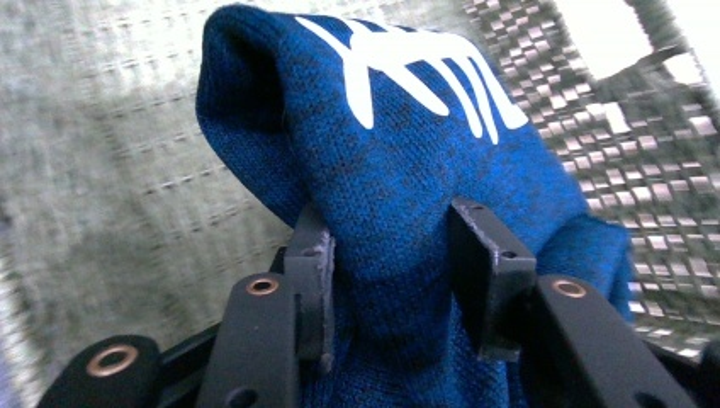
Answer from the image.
- Camera-to-point (x=150, y=162) range?
- 0.201 m
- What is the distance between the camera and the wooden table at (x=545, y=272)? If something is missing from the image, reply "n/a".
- n/a
- Give the pixel coordinates of a blue knit. If something is missing from the image, reply "n/a".
- (x=391, y=170)
